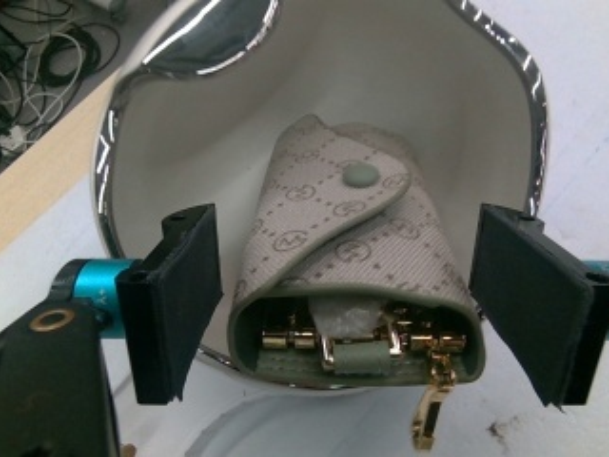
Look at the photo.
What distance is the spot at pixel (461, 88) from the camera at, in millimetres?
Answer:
Around 132mm.
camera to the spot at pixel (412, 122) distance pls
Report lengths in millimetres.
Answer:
157mm from the camera.
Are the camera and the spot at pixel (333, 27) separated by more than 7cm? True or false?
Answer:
True
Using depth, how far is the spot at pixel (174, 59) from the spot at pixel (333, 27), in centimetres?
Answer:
7.3cm
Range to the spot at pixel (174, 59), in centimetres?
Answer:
The spot at pixel (174, 59) sits about 10.4cm away.
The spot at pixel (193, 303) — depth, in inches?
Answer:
Looks like 3.4in.
